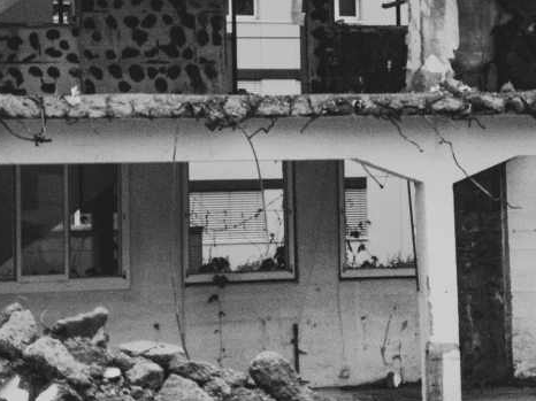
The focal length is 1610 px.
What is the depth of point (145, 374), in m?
13.88
